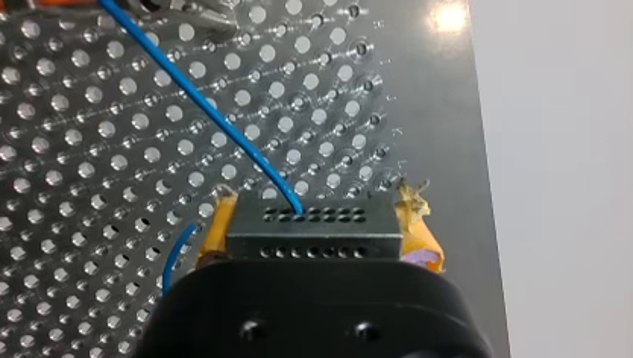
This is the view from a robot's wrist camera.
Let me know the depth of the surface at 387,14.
27.8 centimeters
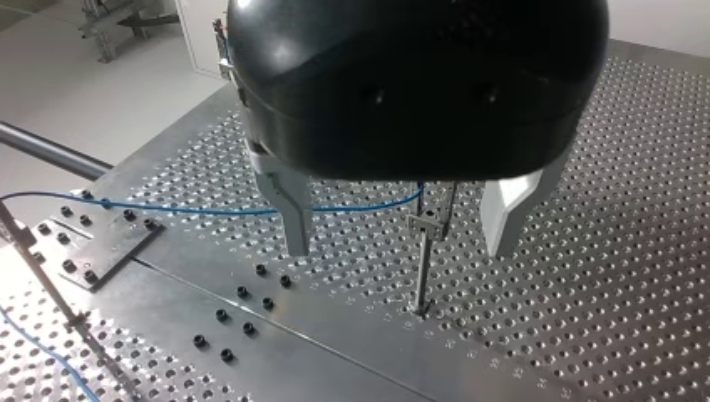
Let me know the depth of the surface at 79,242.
54.4 centimeters
